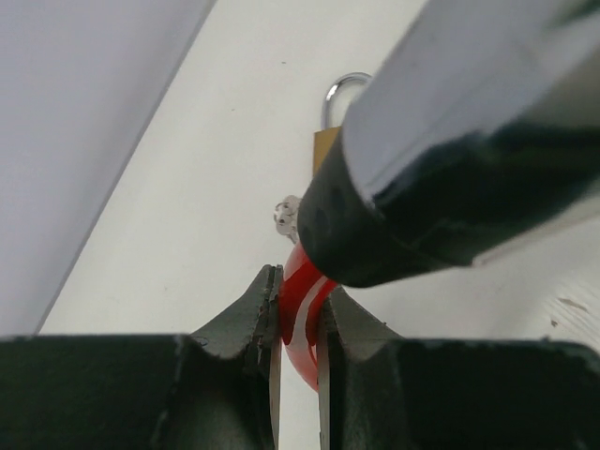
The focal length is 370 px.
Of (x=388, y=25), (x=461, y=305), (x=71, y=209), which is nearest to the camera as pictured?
(x=461, y=305)

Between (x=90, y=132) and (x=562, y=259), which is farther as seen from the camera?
(x=90, y=132)

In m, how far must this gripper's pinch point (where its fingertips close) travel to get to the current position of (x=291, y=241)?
0.197

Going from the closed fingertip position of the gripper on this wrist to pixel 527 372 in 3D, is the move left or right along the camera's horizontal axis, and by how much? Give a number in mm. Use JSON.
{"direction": "right", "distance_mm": 20}

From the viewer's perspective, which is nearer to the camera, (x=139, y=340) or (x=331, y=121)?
(x=139, y=340)

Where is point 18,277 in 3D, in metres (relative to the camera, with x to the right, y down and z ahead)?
(-0.413, 0.071, 0.532)

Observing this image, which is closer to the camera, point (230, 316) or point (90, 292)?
point (230, 316)

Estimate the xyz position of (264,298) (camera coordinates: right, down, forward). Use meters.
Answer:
(-0.010, 0.020, 0.103)

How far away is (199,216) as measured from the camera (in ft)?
1.360

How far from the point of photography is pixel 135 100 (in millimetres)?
479

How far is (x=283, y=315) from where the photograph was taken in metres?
0.111

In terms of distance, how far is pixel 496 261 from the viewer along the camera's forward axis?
0.254 meters

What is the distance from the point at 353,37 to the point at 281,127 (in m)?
0.105

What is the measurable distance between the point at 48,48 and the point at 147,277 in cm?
27.2

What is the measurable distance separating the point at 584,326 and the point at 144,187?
1.528ft

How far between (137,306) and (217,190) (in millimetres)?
188

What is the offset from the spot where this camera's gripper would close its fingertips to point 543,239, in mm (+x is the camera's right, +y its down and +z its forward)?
(161, -11, 92)

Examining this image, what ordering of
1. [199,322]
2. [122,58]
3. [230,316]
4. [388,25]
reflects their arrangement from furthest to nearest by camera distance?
[122,58] > [199,322] > [388,25] > [230,316]

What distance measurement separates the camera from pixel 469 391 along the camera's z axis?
31 millimetres

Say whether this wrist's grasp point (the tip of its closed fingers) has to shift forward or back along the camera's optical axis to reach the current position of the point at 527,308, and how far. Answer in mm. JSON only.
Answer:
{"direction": "forward", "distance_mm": 93}

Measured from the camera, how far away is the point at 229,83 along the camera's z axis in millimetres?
409

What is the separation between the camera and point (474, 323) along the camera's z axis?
25.8 centimetres

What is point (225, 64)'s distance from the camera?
41.5cm

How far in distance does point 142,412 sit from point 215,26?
481mm

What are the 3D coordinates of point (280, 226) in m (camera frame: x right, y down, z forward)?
(-0.019, -0.002, 0.351)

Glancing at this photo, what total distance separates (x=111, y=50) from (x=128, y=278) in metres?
0.278

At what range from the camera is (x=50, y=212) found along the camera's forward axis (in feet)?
1.640
